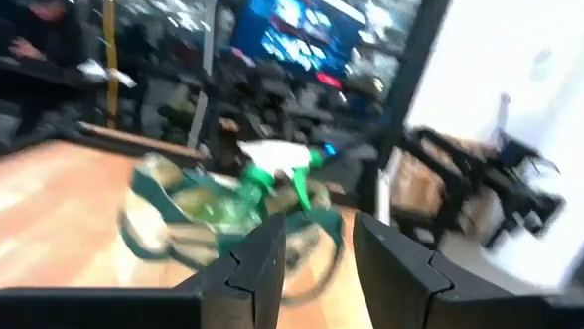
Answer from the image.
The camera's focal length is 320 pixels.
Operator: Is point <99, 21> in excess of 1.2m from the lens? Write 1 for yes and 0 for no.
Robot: 1
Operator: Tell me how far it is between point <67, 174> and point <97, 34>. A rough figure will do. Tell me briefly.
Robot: Roughly 2.7m in a straight line.
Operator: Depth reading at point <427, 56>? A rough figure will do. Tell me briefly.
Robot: About 0.7m.
